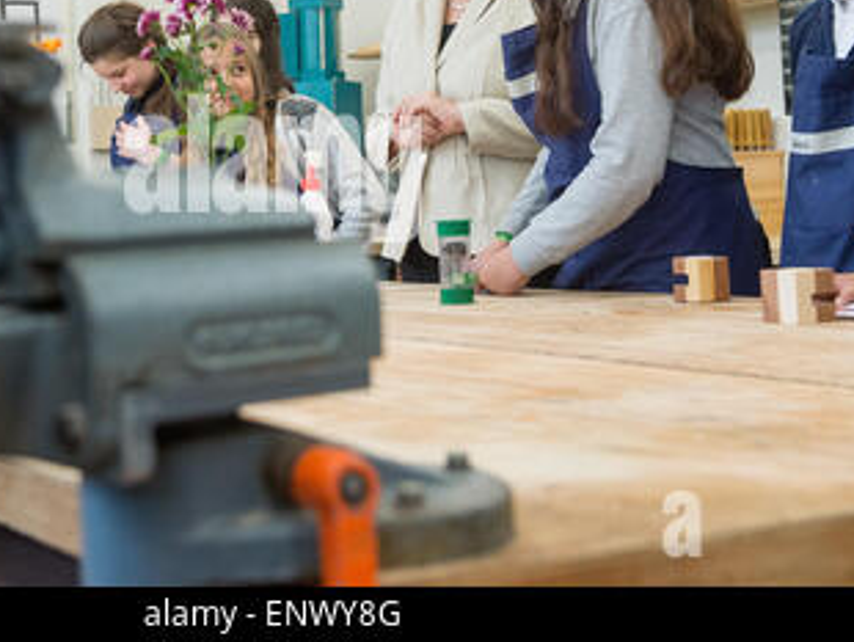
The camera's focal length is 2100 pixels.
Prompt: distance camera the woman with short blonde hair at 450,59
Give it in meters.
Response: 3.96 metres

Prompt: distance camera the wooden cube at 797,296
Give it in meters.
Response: 2.63 metres

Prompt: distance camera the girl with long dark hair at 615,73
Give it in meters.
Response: 3.14 metres

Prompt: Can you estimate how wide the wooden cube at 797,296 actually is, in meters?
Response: 0.09 metres

